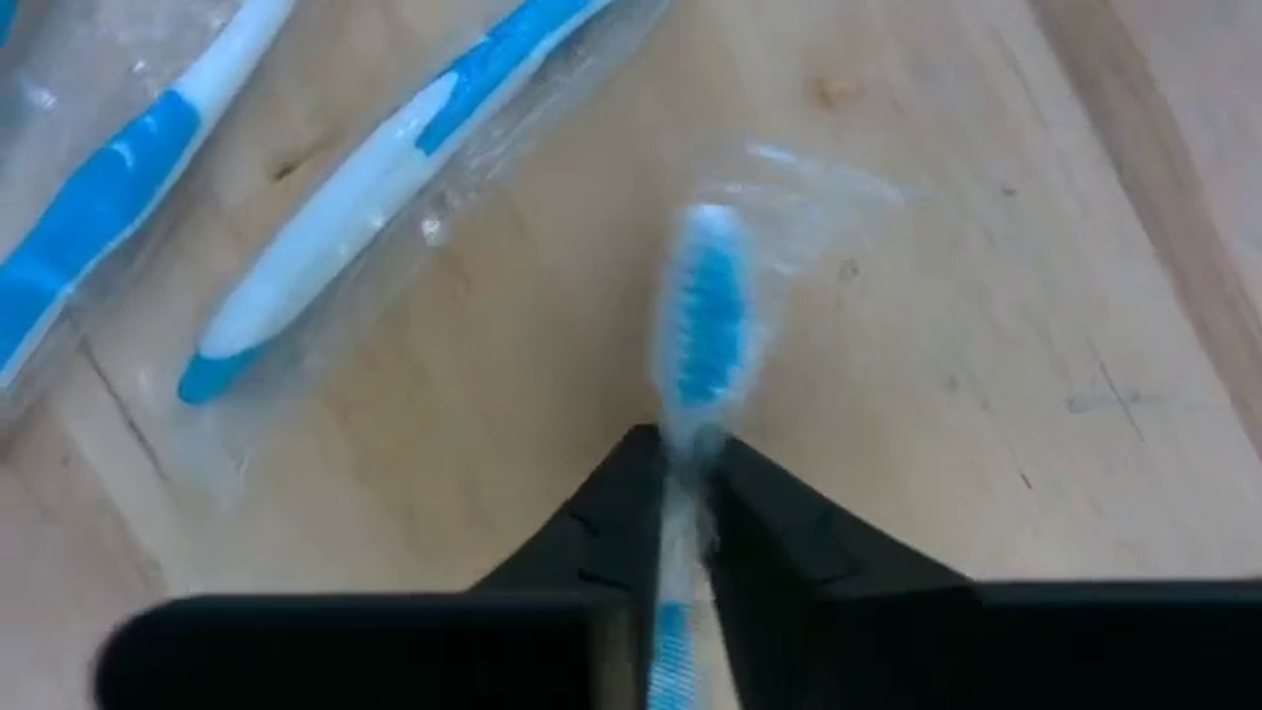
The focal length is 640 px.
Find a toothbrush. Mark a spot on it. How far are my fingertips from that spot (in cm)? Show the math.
Where the fingertips would meet: at (690, 459), depth ≈ 10.9 cm
Toothbrush: at (115, 188), depth ≈ 9.6 cm
Forward = object depth − fingertip depth = 9.6 − 10.9 = -1.3 cm
Right of the fingertips ≈ -8.8 cm
Down from the fingertips ≈ -4.3 cm
Distance = √(forward² + right² + down²) = √((-1.3)² + (-8.8)² + (-4.3)²) = 9.9 cm
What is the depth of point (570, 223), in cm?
10.2
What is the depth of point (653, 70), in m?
0.099
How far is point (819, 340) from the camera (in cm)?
10.3
